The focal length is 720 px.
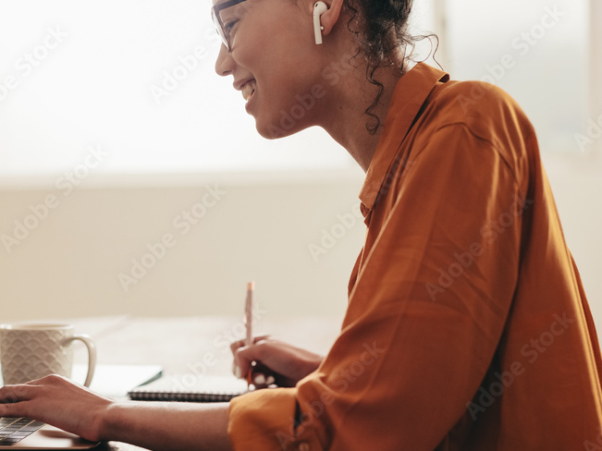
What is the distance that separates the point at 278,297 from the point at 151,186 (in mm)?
758

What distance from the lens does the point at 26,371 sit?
1.03 m

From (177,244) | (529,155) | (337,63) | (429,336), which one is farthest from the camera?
(177,244)

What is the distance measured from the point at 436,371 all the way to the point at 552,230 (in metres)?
0.26

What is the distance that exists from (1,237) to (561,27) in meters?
2.67

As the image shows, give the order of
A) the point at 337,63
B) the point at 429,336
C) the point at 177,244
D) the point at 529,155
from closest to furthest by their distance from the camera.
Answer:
the point at 429,336, the point at 529,155, the point at 337,63, the point at 177,244

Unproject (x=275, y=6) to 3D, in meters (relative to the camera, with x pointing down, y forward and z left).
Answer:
(-0.31, 1.01, 0.04)

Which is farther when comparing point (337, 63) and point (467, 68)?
point (467, 68)

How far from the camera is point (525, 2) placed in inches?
128

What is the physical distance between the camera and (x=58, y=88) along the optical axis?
3.25m

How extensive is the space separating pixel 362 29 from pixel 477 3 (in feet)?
8.06

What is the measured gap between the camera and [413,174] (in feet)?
2.52

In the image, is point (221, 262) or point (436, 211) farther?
point (221, 262)

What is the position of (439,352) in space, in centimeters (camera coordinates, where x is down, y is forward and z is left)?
(12, 70, -13)

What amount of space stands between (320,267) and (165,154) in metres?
0.88

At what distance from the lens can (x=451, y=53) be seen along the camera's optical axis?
326 cm

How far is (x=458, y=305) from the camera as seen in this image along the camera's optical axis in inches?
28.3

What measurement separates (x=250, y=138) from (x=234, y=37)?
2.26m

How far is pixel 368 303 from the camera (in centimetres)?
72

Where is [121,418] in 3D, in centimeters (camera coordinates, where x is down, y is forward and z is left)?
(20, 75, 19)

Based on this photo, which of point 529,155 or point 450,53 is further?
point 450,53

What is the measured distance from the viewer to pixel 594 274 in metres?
3.17

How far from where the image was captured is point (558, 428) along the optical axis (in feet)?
2.64
